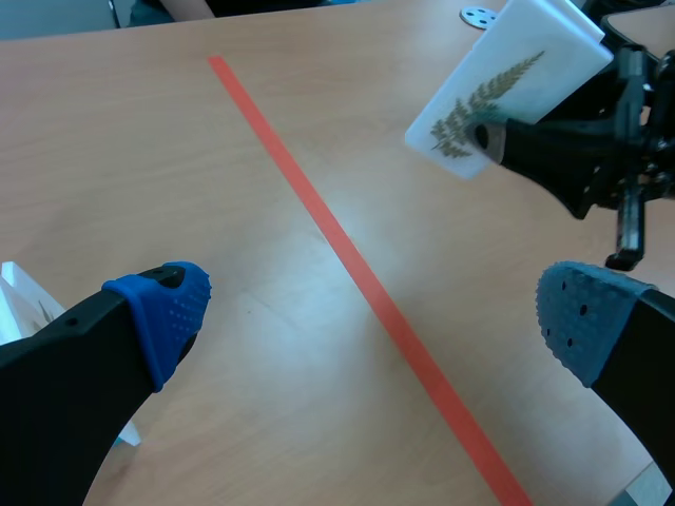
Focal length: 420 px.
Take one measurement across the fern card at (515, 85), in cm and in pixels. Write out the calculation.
Actual size ≈ 10.7 cm
Edges: (448, 169), (569, 19)
Size in the image = sqrt((569 - 448)^2 + (169 - 19)^2) = 193 px
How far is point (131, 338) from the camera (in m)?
0.09
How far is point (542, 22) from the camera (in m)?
0.19
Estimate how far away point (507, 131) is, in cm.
21.9
